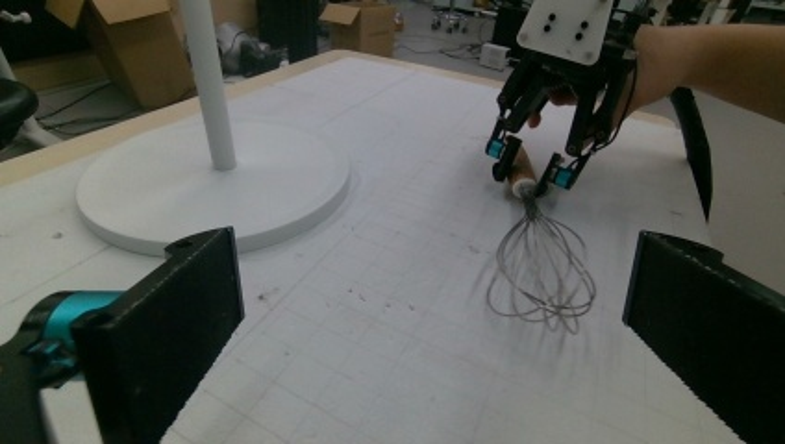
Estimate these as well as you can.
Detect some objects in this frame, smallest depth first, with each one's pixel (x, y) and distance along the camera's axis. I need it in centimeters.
- white round stand: [150, 191]; 29.8 cm
- cardboard box: [137, 45]; 179.9 cm
- cardboard box: [39, 74]; 204.8 cm
- cardboard box: [363, 26]; 274.7 cm

